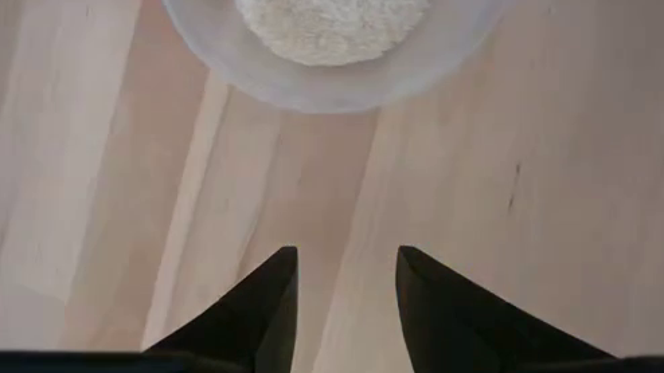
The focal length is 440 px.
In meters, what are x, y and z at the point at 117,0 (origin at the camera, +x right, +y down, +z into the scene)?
(-0.119, -0.103, 0.233)

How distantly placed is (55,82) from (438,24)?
20.8 centimetres

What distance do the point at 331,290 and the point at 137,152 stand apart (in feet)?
0.423

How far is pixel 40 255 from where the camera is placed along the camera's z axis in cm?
23.4

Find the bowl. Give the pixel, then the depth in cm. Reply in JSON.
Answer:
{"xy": [335, 15], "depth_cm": 21.5}

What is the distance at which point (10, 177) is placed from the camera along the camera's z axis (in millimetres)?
235

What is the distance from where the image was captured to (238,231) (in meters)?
0.230

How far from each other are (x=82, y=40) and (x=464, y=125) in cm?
21.2

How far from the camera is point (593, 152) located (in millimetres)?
222

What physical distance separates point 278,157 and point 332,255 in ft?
0.192

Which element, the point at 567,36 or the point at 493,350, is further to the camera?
the point at 567,36

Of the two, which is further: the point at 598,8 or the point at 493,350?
the point at 598,8

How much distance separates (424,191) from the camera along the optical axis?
0.740 feet

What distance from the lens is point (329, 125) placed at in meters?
0.228

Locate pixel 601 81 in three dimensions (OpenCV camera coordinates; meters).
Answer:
(0.133, -0.052, 0.222)

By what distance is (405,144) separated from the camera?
226 mm

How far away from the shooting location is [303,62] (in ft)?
0.711

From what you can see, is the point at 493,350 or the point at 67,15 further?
the point at 67,15
